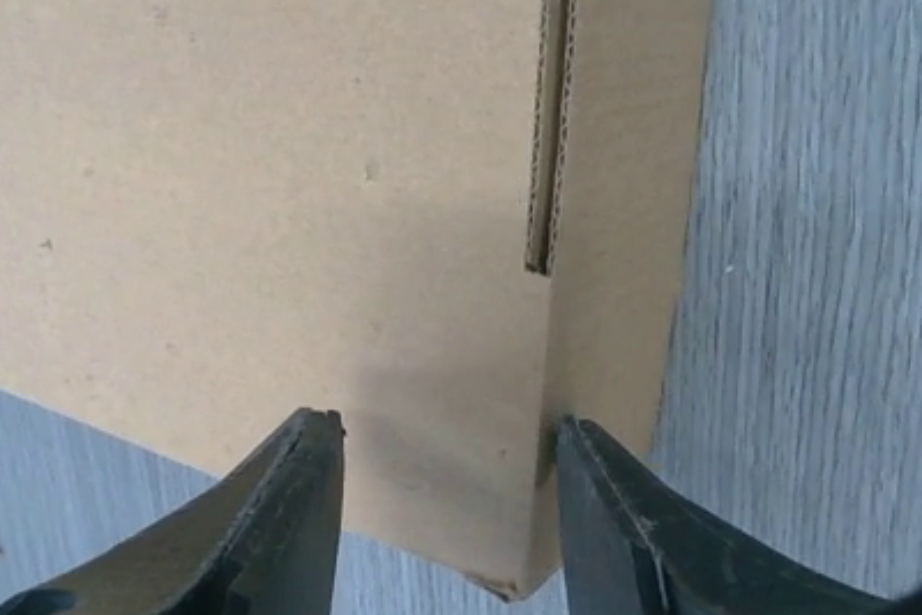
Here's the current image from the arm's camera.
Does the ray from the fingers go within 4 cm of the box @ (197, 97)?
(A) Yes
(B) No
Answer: (B) No
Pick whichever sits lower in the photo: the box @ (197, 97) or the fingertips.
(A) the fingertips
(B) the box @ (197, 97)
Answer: (A) the fingertips
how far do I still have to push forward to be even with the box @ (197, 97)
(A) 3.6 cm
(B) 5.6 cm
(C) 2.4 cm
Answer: (B) 5.6 cm
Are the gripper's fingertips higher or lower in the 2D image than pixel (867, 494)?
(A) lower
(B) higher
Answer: (B) higher
